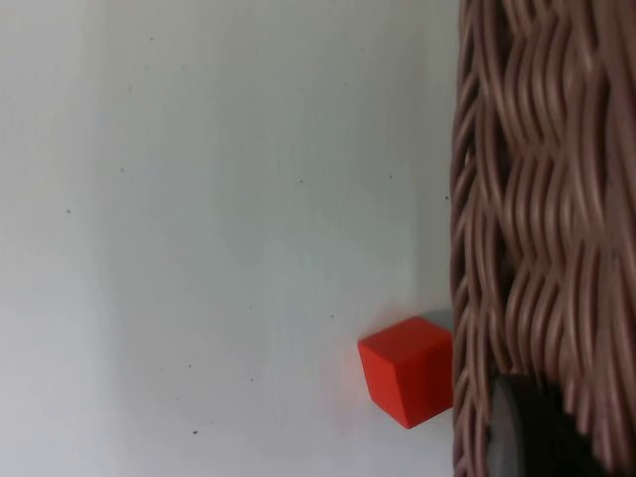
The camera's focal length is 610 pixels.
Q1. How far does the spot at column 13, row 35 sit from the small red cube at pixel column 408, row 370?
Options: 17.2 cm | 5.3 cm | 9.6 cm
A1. 17.2 cm

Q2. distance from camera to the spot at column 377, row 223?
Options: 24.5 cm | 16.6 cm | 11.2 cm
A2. 24.5 cm

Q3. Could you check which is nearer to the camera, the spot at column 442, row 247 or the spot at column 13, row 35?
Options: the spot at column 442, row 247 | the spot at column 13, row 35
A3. the spot at column 13, row 35

